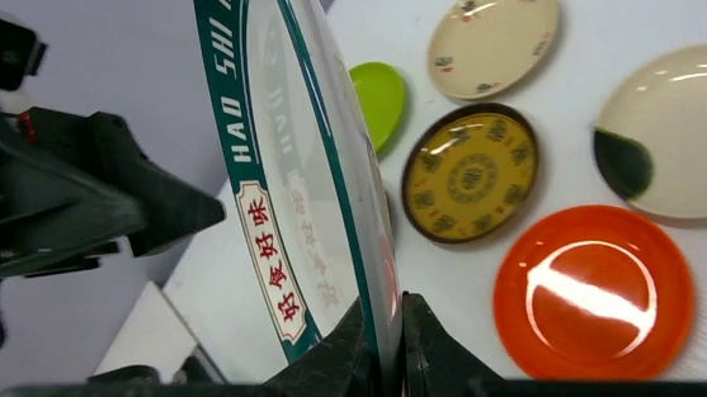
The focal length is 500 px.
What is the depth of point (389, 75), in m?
0.607
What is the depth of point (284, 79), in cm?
20.0
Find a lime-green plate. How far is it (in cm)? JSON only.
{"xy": [378, 83], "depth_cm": 61.9}
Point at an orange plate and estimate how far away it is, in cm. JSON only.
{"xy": [593, 292], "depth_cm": 39.3}
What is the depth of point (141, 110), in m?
0.679
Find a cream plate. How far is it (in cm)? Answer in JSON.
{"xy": [494, 34], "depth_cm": 54.4}
